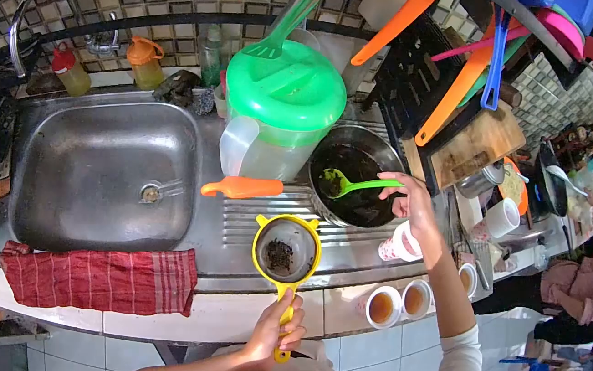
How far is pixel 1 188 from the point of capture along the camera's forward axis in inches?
14.42

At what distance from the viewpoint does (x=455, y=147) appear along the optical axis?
45.9 cm

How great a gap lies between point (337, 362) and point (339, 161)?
1212 millimetres

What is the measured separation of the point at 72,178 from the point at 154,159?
23.9 centimetres

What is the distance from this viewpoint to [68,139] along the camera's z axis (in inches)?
22.16

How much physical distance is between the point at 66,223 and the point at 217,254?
41.0 centimetres

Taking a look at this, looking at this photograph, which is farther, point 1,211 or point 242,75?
point 1,211

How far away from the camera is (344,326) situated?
1.569 ft

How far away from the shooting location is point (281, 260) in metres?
0.429

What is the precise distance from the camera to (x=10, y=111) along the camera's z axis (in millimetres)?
414

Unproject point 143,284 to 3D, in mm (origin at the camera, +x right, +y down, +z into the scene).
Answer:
(-255, 173, 409)

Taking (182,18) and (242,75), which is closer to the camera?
(242,75)

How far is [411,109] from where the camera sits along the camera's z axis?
18.50 inches

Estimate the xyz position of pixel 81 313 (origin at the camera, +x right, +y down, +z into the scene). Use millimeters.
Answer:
(-370, 239, 353)

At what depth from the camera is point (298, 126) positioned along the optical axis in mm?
349

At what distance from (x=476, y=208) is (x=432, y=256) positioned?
0.434 m

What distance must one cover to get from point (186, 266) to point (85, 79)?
520 mm

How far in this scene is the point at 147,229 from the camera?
1.865 feet

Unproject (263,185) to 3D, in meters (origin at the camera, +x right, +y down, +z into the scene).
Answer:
(-0.045, 0.000, 0.382)

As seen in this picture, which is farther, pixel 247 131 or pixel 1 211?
pixel 1 211

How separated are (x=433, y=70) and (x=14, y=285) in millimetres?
870
